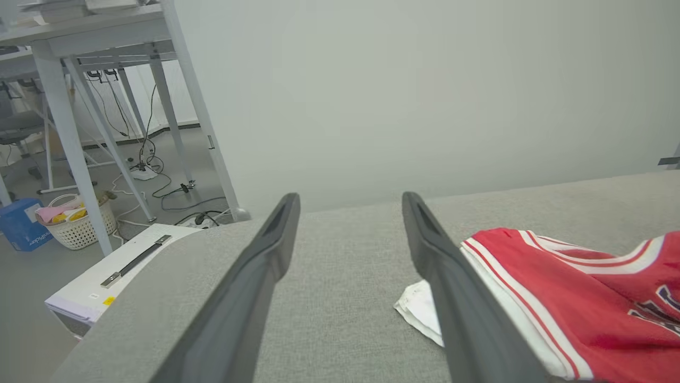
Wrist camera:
Please identify which of the basket near column 76, row 225 and pixel column 566, row 312 is nearest the camera. Answer: Pixel column 566, row 312.
delta depth pixel column 246, row 53 vs pixel column 388, row 305? Answer: 27.1 cm.
I need the actual distance from pixel column 421, row 370 to the garment near column 573, row 297, not the on-screen one. Answer: 15.5 cm.
How far do you reckon pixel column 566, row 312 is from the basket near column 76, row 225? Answer: 147.0 cm.
Compute the depth of the garment near column 573, row 297 in camera coordinates. Answer: 22.5 cm.
Distance of pixel column 156, row 175 from the lens? Answer: 168.8 cm.
If you measured straight from pixel column 388, row 305 to pixel column 246, row 53 with a ruler, what would you get? Answer: 53.4 cm.
Give me the depth of pixel column 421, row 370. Answer: 20.5 cm.
